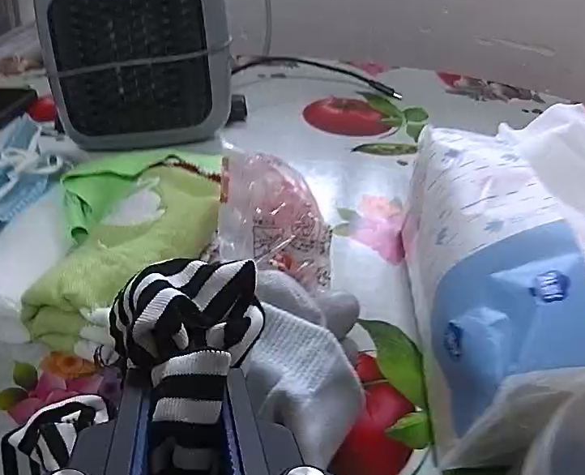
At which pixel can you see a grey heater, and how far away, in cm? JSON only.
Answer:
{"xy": [138, 49], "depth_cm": 27.0}

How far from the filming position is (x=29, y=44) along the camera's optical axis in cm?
53.8

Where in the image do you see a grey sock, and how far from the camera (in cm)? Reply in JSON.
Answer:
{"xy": [304, 365], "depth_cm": 14.3}

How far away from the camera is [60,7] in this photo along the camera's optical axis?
0.810 ft

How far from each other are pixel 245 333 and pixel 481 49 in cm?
54.6

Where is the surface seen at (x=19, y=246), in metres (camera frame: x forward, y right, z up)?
(0.203, -0.123, -0.004)

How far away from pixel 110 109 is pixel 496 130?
291 millimetres

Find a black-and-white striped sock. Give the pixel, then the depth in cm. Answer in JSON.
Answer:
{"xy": [182, 332], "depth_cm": 11.6}

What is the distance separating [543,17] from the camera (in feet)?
1.66

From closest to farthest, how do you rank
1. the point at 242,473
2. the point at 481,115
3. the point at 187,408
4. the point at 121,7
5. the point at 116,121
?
the point at 242,473, the point at 187,408, the point at 121,7, the point at 116,121, the point at 481,115

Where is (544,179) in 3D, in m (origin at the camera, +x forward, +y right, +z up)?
(0.184, 0.104, 0.024)

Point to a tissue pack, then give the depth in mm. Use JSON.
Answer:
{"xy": [539, 276], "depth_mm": 142}

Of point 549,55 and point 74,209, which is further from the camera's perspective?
point 549,55

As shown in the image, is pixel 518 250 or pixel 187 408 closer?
pixel 187 408

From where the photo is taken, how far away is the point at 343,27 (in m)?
0.57

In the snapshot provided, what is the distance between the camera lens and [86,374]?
181 millimetres

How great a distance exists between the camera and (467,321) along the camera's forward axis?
0.494ft

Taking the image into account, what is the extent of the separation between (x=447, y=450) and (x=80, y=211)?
0.19 m

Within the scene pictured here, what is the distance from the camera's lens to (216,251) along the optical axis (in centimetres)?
19.6

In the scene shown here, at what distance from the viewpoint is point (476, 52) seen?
0.55 metres

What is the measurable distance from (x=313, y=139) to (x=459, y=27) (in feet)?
1.09
